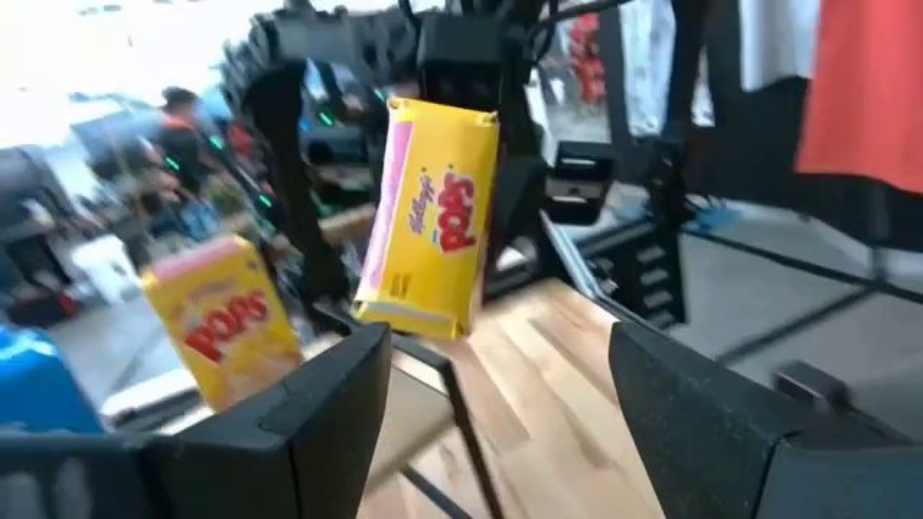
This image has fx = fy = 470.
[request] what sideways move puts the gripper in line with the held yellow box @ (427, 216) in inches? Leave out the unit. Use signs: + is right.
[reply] -0.9
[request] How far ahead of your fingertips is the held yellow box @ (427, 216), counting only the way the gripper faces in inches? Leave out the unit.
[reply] 2.1
